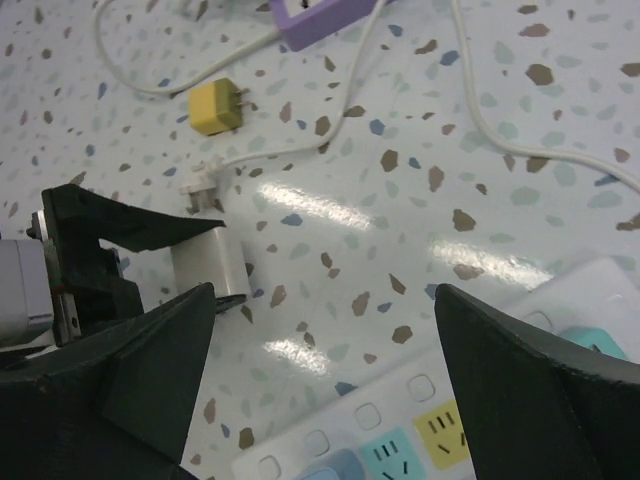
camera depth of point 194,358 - 12 centimeters.
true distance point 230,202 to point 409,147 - 17 centimeters.
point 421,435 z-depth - 25 centimeters.
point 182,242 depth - 32 centimeters.
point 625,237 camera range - 26 centimeters.
